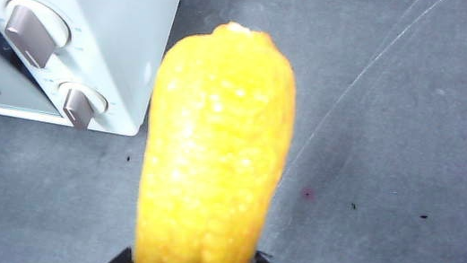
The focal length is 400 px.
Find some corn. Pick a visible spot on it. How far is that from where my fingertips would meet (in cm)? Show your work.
Where the fingertips would meet: pixel (188, 257), depth: about 13.4 cm
Corn: pixel (209, 189), depth: about 9.6 cm
Forward = object depth - fingertip depth = 9.6 - 13.4 = -3.8 cm
Right of the fingertips: about 0.5 cm
Down from the fingertips: about -2.4 cm
Straight-line distance = sqrt(forward^2 + right^2 + down^2) = sqrt((-3.8)^2 + 0.5^2 + (-2.4)^2) = 4.5 cm
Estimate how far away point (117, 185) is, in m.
0.360
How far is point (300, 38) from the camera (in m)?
0.400
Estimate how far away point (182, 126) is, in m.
0.094
